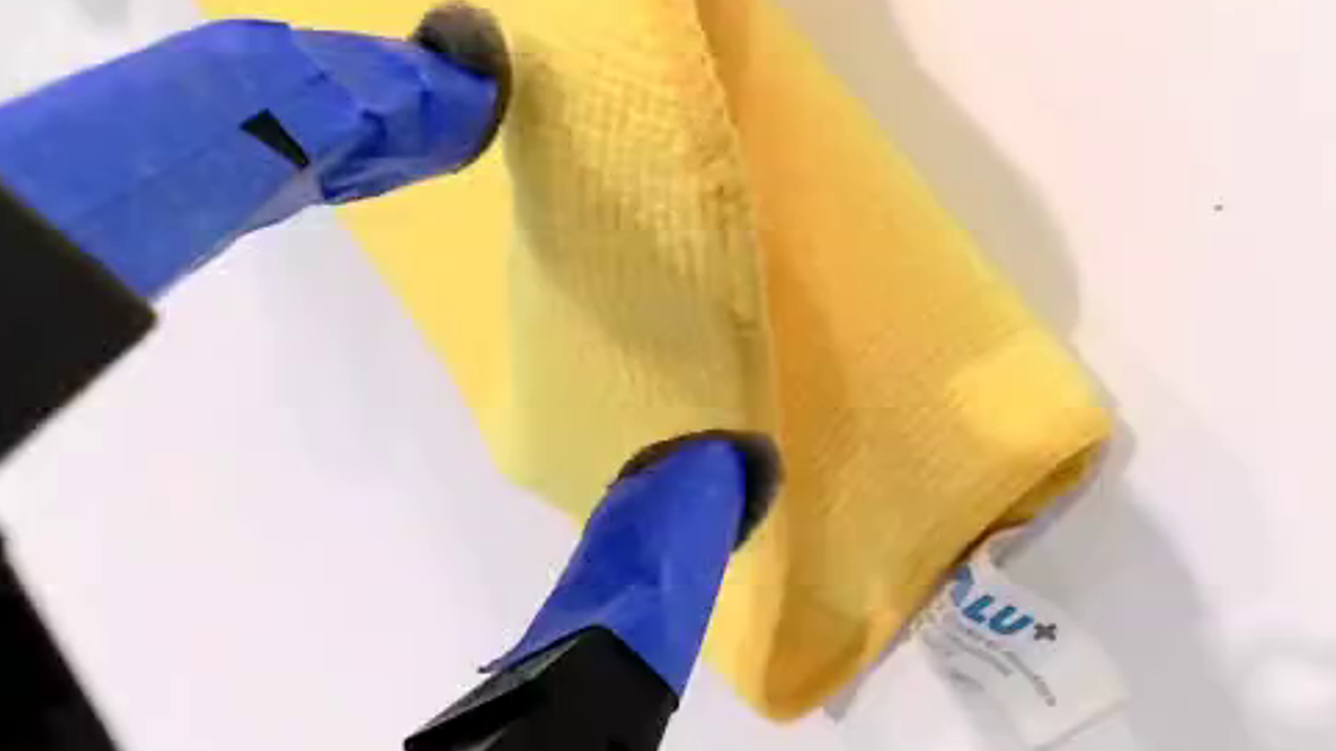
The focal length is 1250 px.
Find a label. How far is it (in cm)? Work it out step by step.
Pixel: (1015, 647)
Edges: (941, 595), (1093, 720)
Span in the image = √((1093 - 941)² + (720 - 595)²) = 197 px
Physical span ≈ 2.9 cm
Depth = focal length · physical span / span in the image = 1250 · 2.9 / 197 = 18.4 cm
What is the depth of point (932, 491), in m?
0.178
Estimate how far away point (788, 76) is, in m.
0.183
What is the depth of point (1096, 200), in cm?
17.9
